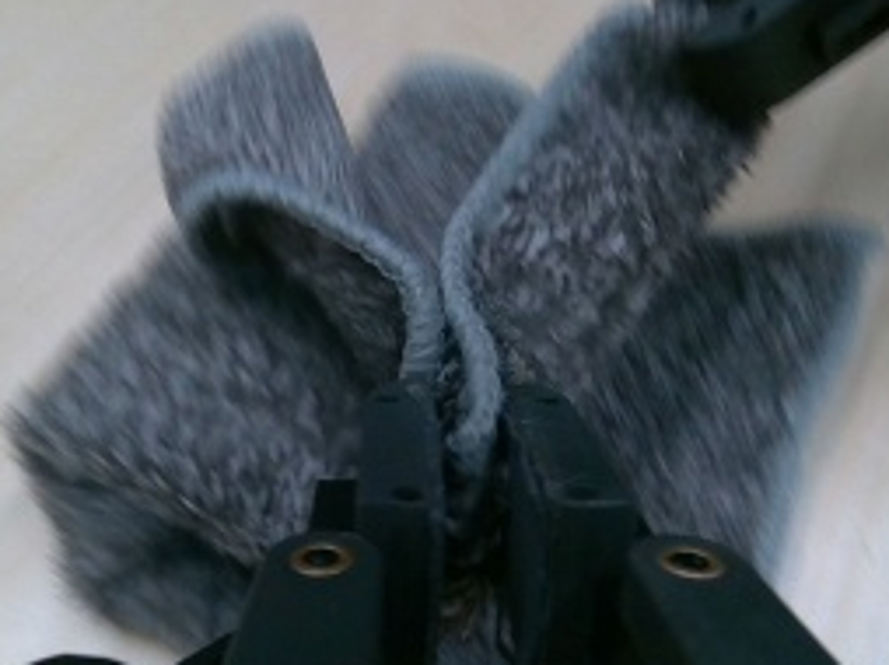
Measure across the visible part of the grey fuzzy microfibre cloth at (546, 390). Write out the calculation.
Physical span ≈ 14.4 cm
Edge pixels: (166, 182), (780, 518)
Span in the image = sqrt((780 - 166)^2 + (518 - 182)^2) = 700 px
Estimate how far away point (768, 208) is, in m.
0.212
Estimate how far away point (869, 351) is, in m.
0.184
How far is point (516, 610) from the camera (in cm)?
8.8
